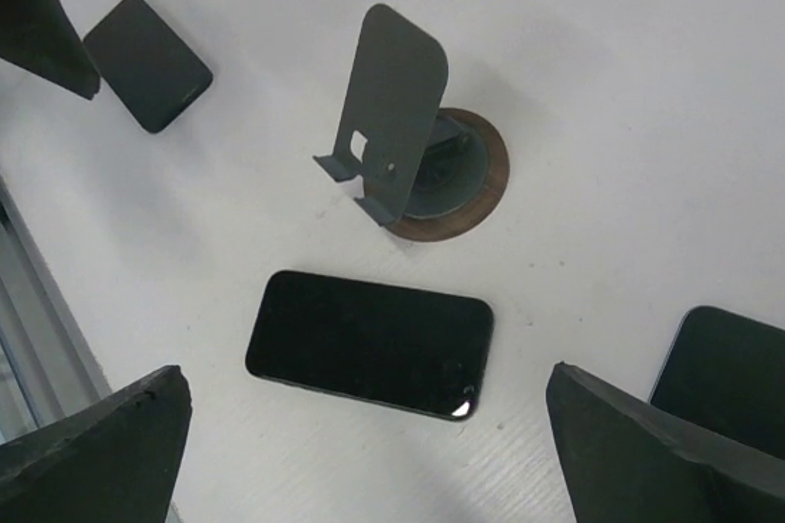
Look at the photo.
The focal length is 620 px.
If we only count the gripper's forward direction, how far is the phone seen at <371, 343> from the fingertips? 13.7 cm.
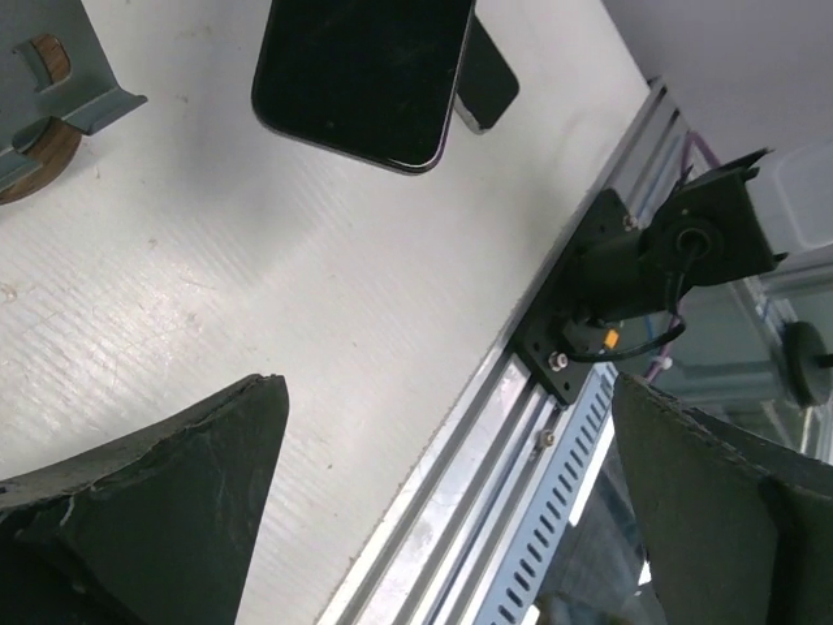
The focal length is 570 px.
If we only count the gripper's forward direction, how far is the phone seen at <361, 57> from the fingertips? 11.7 cm.
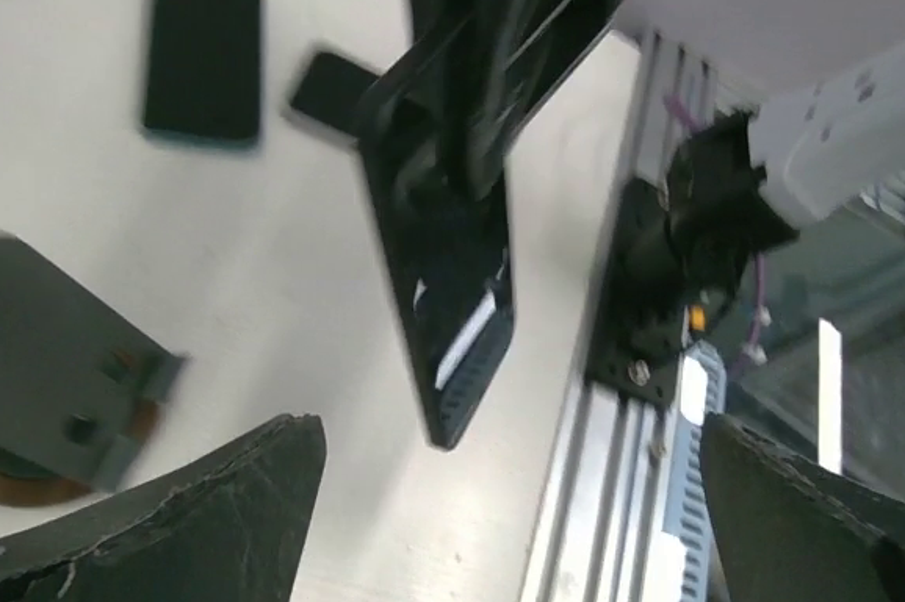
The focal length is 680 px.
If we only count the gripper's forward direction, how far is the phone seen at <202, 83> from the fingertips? 30.1 cm.
